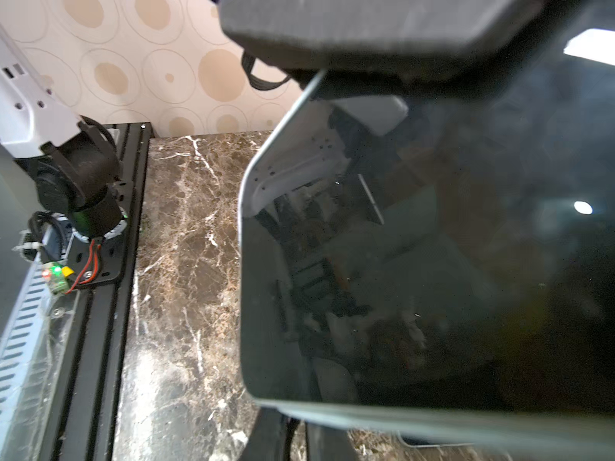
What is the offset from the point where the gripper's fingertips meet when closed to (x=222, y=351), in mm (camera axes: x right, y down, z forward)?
(-99, 88, 215)

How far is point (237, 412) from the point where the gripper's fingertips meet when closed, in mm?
234

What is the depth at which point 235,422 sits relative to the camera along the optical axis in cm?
26.9

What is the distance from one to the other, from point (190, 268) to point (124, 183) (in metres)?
0.218

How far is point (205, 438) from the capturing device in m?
0.258

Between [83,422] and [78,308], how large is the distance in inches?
5.00

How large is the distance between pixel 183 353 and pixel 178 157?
0.381 metres

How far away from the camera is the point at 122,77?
0.523 m

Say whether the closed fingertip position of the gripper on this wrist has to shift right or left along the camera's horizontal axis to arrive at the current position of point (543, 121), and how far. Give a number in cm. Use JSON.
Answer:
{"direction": "right", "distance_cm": 3.2}

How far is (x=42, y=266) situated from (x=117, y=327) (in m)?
0.131

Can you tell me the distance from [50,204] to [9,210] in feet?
0.723

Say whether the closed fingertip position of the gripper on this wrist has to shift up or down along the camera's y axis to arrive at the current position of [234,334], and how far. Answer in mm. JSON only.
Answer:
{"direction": "down", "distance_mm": 74}

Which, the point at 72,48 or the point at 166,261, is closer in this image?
the point at 166,261

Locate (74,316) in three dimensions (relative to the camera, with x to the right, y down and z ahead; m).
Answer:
(-0.290, 0.100, 0.309)

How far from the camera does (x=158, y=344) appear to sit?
0.305 m

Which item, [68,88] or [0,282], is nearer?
[0,282]

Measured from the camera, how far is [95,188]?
0.300 m

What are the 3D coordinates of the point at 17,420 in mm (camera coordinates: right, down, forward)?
(-286, 175, 244)

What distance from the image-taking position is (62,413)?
0.254 m

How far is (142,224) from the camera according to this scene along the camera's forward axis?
0.412 metres

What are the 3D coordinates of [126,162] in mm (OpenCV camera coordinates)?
(-359, -127, 496)

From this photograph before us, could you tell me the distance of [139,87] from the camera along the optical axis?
1.788 ft

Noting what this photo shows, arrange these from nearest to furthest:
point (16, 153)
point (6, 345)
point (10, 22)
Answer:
point (16, 153)
point (6, 345)
point (10, 22)

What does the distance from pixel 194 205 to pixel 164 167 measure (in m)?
0.128

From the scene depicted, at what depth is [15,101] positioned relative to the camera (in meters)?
0.235

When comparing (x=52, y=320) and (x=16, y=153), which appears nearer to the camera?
(x=16, y=153)

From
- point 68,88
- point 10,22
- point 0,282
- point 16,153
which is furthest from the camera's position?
point 68,88
